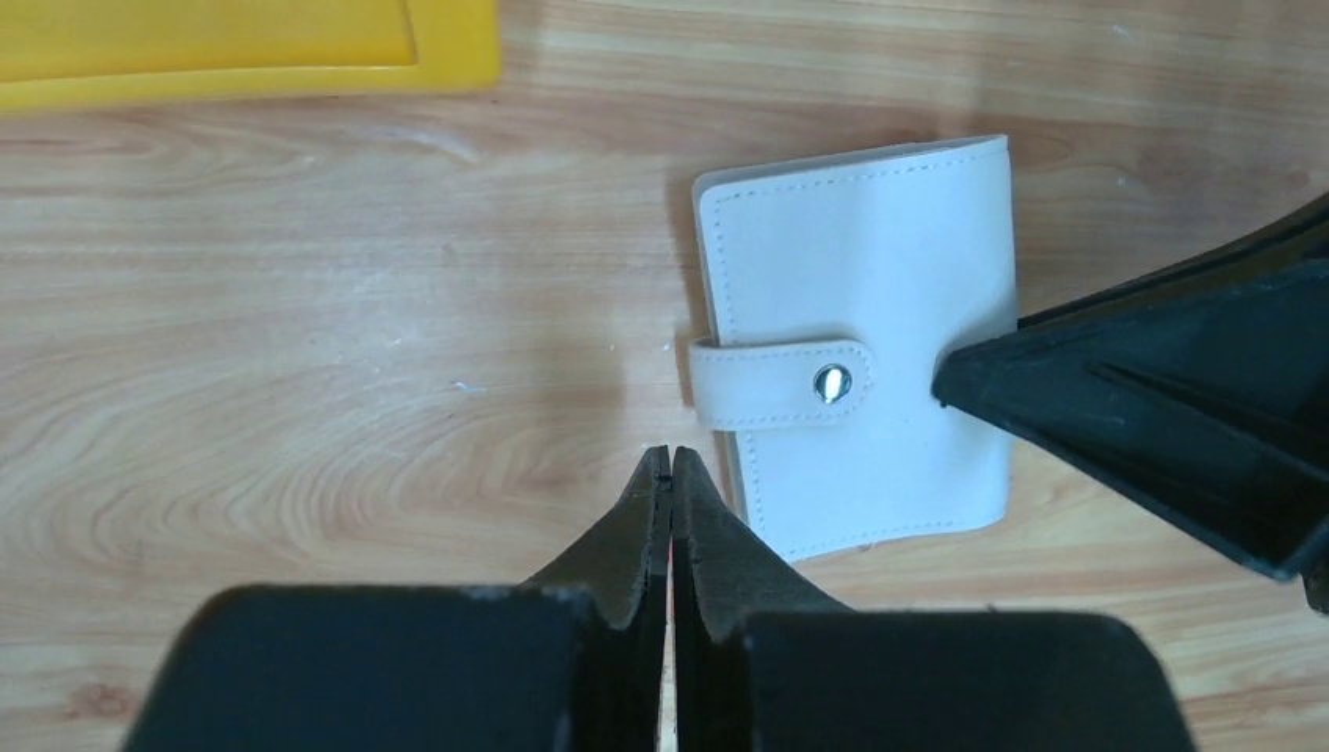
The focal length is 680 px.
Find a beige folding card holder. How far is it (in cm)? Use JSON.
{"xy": [856, 242], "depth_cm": 16.6}
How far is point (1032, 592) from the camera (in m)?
0.23
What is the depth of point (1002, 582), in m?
0.22
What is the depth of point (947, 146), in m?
0.17
